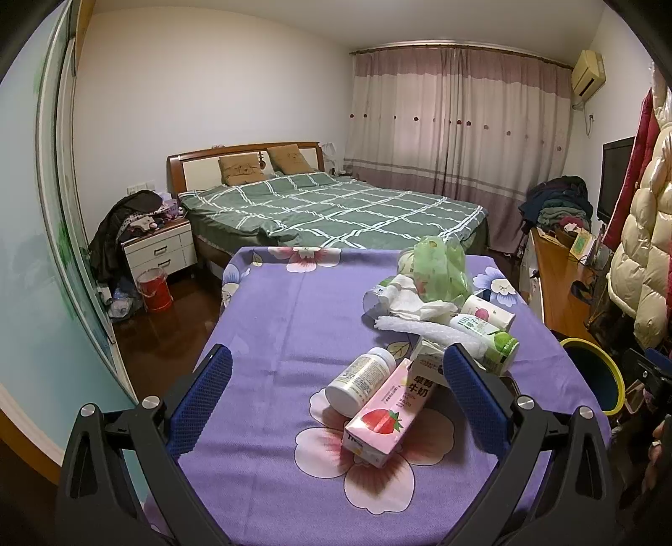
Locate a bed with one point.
x=336, y=210
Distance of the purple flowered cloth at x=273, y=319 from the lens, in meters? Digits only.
0.40
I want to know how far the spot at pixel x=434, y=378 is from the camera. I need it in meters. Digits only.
0.22
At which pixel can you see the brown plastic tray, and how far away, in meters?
not in this picture
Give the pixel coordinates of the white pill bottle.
x=361, y=380
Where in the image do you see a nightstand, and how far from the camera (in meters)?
x=160, y=248, 1.60 metres
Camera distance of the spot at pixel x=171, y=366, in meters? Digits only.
1.17
